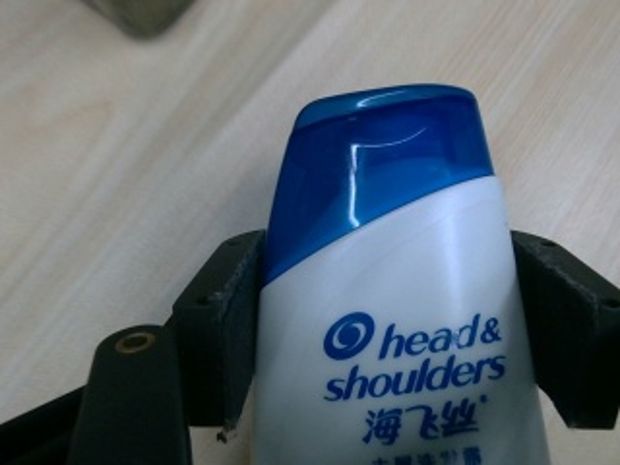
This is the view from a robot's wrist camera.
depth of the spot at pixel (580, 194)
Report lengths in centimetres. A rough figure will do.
12 cm.
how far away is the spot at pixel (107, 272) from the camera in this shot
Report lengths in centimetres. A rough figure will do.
12 cm.
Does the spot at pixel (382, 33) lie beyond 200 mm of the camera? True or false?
False.
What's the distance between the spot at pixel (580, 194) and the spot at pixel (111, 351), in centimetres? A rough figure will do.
13 cm.
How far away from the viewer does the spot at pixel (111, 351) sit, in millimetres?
65 mm.
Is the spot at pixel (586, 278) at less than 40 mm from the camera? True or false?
False.
